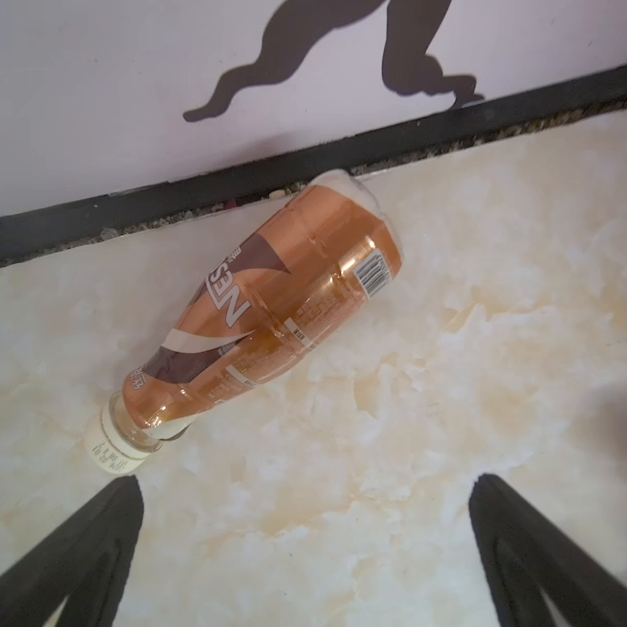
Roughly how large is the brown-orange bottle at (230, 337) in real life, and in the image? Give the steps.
Real size ≈ 16.5 cm
Endpoints: (93, 460), (379, 206)
Size in the image = √((379 - 93)² + (460 - 206)²) = 383 px
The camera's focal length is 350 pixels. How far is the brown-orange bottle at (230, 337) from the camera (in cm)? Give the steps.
Depth = focal length · real size / size in the image = 350 · 16.5 / 383 = 15.1 cm
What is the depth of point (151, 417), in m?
0.157
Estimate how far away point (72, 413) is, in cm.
19.2
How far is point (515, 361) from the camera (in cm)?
19.1
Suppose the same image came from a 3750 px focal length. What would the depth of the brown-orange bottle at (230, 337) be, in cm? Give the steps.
Depth = focal length · real size / size in the image = 3750 · 16.5 / 383 = 161.6 cm
